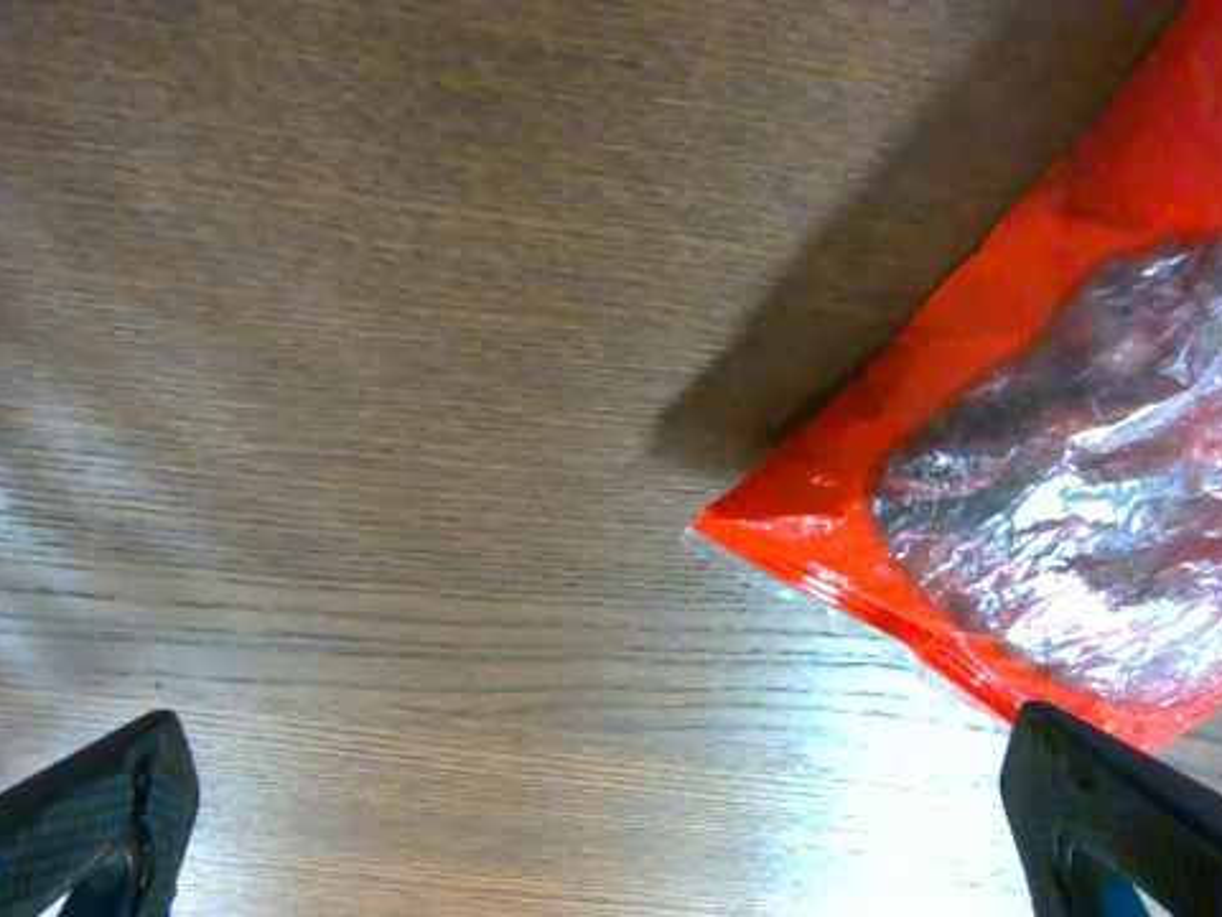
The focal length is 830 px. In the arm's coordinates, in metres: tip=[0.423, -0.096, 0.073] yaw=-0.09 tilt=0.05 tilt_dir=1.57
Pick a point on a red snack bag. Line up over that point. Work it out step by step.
Red snack bag: pixel (1093, 495)
Spot straight below the gripper: (603, 467)
Error right in the image ≈ 0.082 m
Error up in the image ≈ 0.009 m (measured parallel to the ground, though from here the point appears below the landing spot)
Image right, in the arm's axes = (cos(yaw), sin(yaw)) = (cos(-0.09), sin(-0.09)) = (0.996, -0.090)
Image up, in the arm's axes = (-sin(yaw), cos(yaw)) = (0.090, 0.996)
Move = error right × image right + error up × image up = 0.082 × (0.996, -0.090) + 0.009 × (0.090, 0.996) = (0.082, 0.002) m
New position = tip + move = (0.423, -0.096) + (0.082, 0.002) = (0.505, -0.094) m
Length of the move = √(0.082² + 0.002²) = 0.082 m
Already lined up (within 0.02 m)? 0.082 ≥ 0.02, so no
